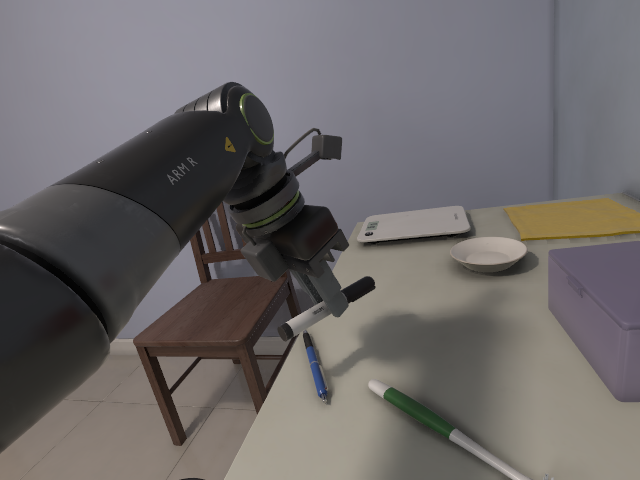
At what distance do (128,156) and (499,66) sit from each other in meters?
1.213

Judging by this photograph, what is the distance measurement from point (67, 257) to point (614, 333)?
0.368 metres

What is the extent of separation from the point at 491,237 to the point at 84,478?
1.548 metres

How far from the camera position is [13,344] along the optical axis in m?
0.114

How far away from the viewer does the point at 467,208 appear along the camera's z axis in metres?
1.273

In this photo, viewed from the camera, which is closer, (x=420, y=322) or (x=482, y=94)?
(x=420, y=322)

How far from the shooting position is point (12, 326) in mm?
115

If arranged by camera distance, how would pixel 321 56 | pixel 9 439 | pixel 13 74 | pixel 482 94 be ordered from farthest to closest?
pixel 13 74 → pixel 321 56 → pixel 482 94 → pixel 9 439

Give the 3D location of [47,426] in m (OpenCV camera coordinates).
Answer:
(-1.185, 0.811, 1.575)

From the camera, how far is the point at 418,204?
4.303ft

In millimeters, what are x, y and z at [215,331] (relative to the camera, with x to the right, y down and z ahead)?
(-328, 287, 1138)

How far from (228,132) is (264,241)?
11.3 centimetres

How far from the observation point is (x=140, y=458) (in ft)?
4.287

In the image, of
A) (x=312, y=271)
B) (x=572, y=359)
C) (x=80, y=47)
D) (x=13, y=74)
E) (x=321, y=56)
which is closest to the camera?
(x=312, y=271)

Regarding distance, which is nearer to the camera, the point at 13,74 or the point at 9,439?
the point at 9,439

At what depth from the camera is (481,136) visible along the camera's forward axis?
1180 mm

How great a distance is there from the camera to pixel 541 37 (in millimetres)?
1048

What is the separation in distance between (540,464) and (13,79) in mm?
2154

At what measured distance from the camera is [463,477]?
0.870 ft

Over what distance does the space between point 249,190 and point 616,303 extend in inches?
12.43

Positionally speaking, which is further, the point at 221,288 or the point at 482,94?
the point at 221,288

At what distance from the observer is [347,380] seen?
385mm

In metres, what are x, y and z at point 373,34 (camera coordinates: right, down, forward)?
(0.171, -0.655, 1.155)
